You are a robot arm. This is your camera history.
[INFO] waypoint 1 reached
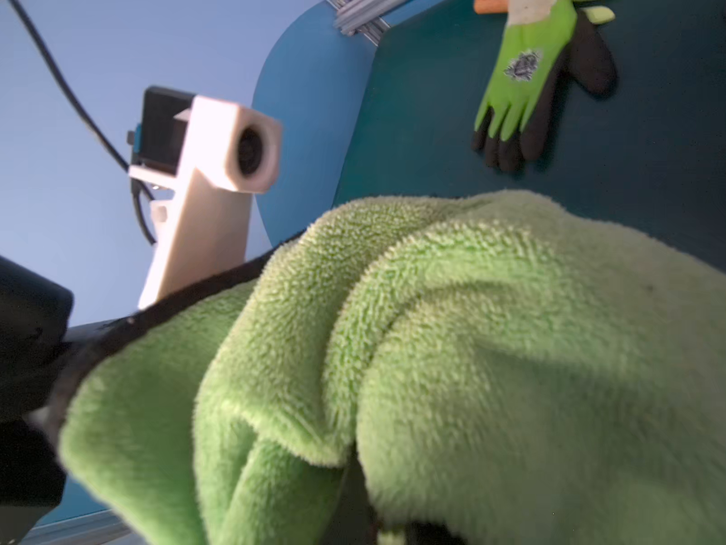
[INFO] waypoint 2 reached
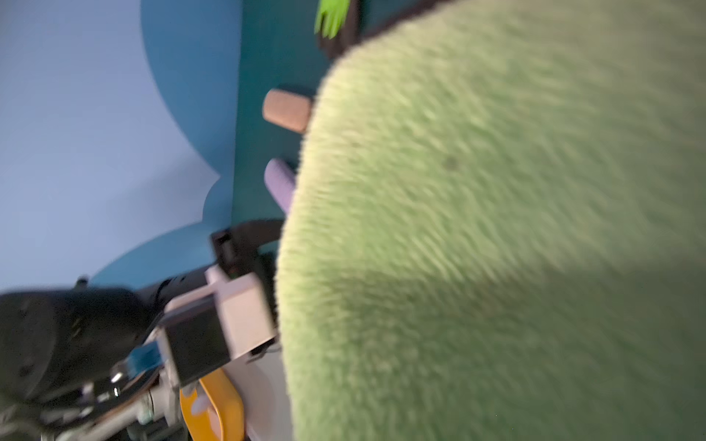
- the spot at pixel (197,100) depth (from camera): 68.2 cm.
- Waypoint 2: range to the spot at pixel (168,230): 70.9 cm.
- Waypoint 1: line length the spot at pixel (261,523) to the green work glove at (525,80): 45.0 cm.
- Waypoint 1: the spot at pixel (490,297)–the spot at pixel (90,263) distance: 67.1 cm.
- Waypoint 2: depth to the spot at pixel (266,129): 64.0 cm.
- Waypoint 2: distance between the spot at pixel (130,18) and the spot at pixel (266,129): 35.9 cm.
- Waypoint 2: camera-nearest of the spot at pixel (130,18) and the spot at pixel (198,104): The spot at pixel (130,18).
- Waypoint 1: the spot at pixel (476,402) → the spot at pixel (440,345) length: 1.2 cm.
